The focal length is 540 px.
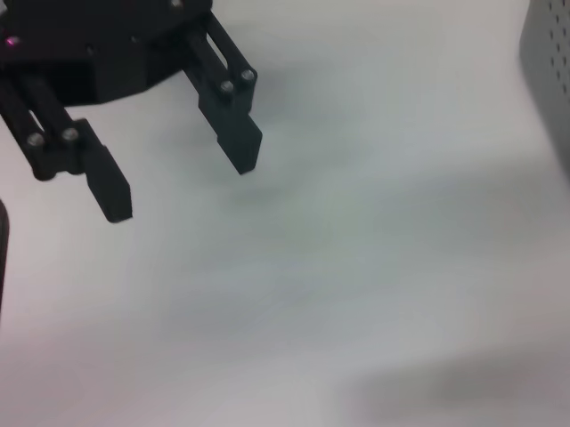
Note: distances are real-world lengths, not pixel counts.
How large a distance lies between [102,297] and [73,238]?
0.150 feet

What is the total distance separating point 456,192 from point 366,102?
86 millimetres

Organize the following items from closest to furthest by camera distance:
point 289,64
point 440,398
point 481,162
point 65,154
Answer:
point 65,154
point 440,398
point 481,162
point 289,64

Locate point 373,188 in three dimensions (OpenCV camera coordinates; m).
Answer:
(0.048, -0.015, 0.314)

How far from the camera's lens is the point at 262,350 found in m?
0.27

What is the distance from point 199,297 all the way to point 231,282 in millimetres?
18

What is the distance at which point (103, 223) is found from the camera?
32.3 centimetres

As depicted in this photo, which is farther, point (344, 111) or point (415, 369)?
point (344, 111)

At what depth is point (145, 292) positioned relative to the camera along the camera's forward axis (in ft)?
0.97

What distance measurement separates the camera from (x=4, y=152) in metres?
0.36

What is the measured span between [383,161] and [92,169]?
186 millimetres

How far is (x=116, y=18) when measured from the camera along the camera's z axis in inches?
7.78

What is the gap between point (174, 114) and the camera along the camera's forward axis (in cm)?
36.2

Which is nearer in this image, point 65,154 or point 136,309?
point 65,154

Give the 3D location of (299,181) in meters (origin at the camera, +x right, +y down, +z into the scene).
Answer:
(0.005, -0.020, 0.323)

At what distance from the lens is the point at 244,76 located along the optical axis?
20.9 centimetres

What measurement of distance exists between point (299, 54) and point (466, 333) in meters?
0.22

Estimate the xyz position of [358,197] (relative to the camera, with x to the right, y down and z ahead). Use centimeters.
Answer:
(3.9, -1.0, 31.2)

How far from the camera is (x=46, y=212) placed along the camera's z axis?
33.2cm

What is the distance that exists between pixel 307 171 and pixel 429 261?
0.09 m

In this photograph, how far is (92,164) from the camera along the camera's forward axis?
18.5cm

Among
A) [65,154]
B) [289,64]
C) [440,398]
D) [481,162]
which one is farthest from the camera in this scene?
[289,64]

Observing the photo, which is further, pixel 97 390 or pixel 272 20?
pixel 272 20
